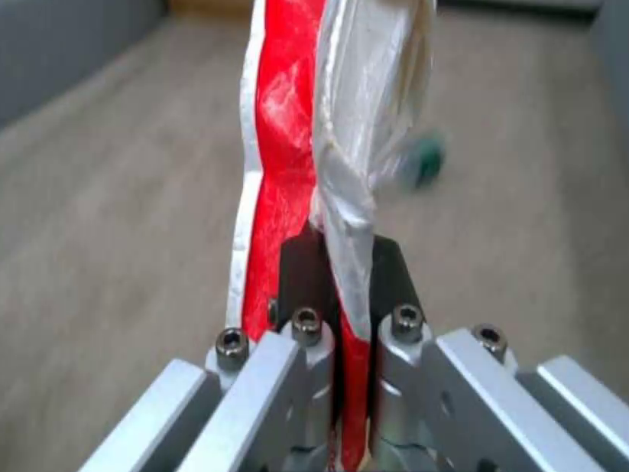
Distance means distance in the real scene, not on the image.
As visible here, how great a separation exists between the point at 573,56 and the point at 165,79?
111.4cm

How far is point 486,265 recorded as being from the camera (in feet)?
1.90

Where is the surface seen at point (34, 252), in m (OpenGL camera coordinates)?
(-0.446, -0.020, -0.568)

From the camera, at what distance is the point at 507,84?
950mm

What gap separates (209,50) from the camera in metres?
1.05

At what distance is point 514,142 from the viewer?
0.79m

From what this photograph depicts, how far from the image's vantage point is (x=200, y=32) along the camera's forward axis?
1137 mm

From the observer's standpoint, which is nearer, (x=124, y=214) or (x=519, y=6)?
(x=124, y=214)

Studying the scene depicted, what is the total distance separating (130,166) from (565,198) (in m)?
0.81

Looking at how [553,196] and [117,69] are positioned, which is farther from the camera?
[117,69]

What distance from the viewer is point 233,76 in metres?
0.96

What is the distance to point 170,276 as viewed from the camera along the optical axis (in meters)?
0.54

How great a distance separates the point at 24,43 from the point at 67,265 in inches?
19.30

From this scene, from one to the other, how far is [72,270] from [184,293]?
182mm

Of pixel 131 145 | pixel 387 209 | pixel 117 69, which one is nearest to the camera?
pixel 387 209

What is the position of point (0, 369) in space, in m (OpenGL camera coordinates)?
(-0.394, -0.125, -0.447)

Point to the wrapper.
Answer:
(290,109)

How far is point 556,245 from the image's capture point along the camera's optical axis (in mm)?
606
